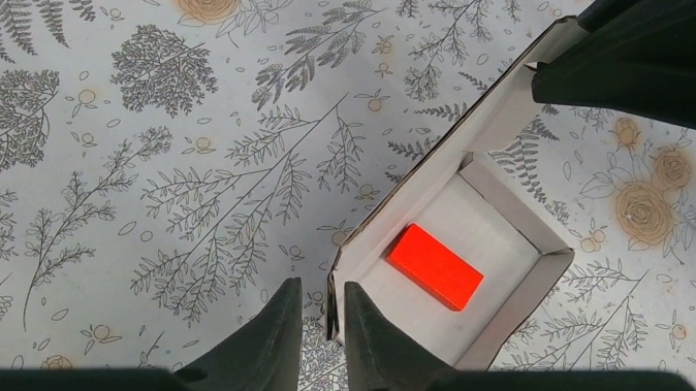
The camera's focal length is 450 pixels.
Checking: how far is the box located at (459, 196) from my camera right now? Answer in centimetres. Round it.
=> The estimated depth of the box located at (459, 196) from the camera is 27 cm.
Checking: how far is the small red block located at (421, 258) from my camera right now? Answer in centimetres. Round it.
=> The estimated depth of the small red block located at (421, 258) from the camera is 25 cm.
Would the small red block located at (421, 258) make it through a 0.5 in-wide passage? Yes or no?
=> No.
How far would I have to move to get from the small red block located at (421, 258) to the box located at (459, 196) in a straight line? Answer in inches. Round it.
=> Straight-line distance, the small red block located at (421, 258) to the box located at (459, 196): 2 in.
